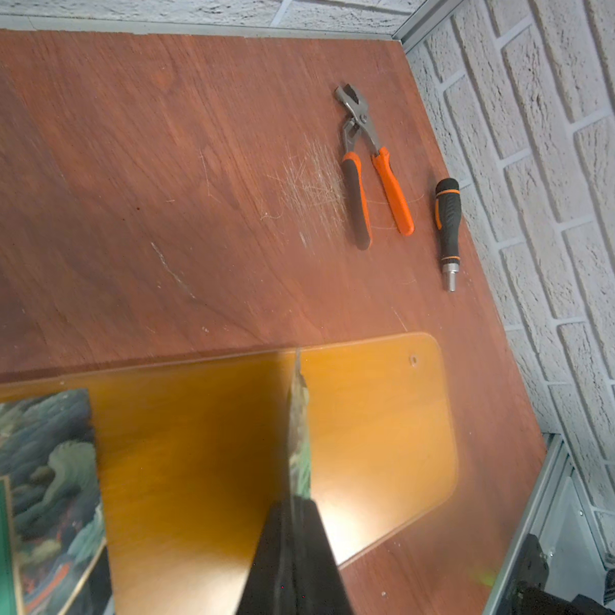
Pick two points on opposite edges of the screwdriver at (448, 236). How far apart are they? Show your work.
Real span ≈ 15.3 cm
Edge pixels: (448, 178), (448, 290)
Span in the image = 290 - 178 = 112 px
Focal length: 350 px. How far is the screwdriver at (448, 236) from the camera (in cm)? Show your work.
Depth = focal length * real span / span in the image = 350 * 15.3 / 112 = 47.8 cm
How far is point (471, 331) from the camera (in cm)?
53.7
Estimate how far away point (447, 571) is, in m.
0.424
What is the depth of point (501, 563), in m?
0.494
